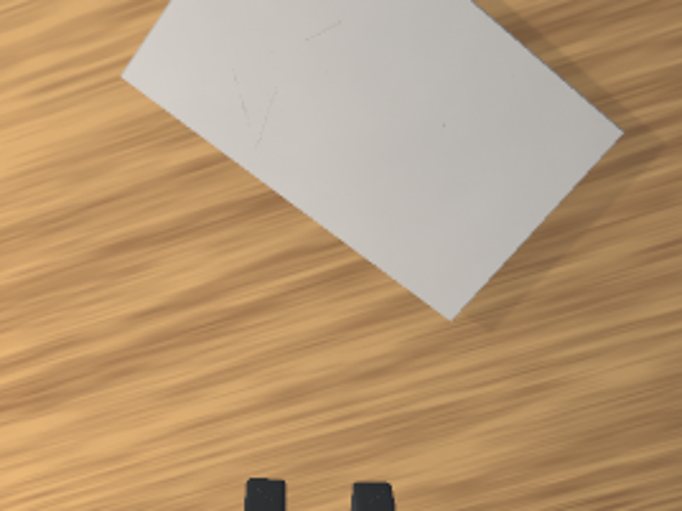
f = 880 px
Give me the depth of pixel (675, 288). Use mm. 480
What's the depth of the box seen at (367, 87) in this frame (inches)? 16.3
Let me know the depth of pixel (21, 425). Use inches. 19.6
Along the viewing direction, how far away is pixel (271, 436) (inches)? 19.9
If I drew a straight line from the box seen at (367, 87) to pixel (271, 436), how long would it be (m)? 0.210
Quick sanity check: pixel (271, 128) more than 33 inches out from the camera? No
